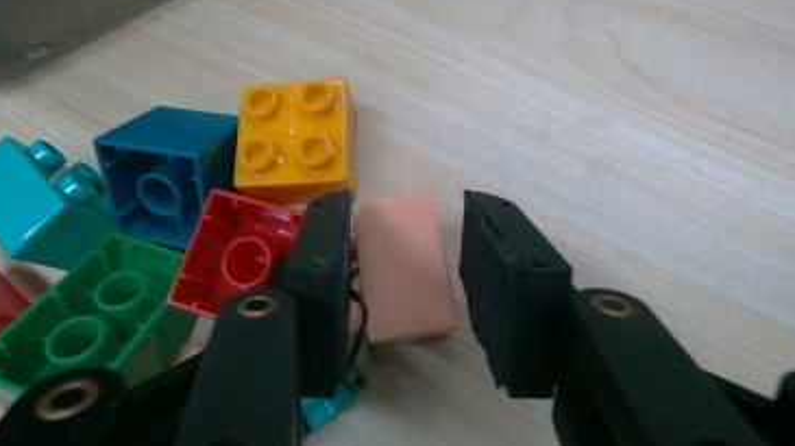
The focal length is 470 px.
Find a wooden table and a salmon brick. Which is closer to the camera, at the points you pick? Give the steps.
Wooden table: pixel (671, 68), depth ≈ 14.4 cm
Salmon brick: pixel (404, 264), depth ≈ 9.4 cm
Comparison: 9.4 < 14.4
Closer to the camera: salmon brick
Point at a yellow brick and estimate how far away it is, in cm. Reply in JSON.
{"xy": [295, 138], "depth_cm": 13.1}
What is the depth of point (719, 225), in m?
0.128
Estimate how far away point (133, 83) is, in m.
0.169
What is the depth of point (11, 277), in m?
0.151
